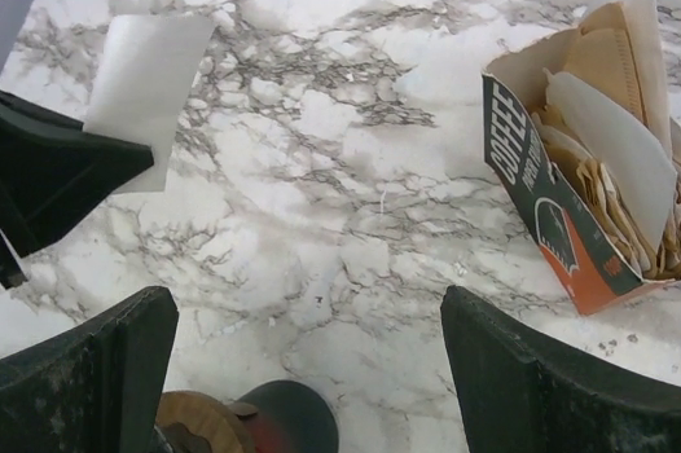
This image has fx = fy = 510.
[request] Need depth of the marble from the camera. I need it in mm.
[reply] Roughly 432 millimetres
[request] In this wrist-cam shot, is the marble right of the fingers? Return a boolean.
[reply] True
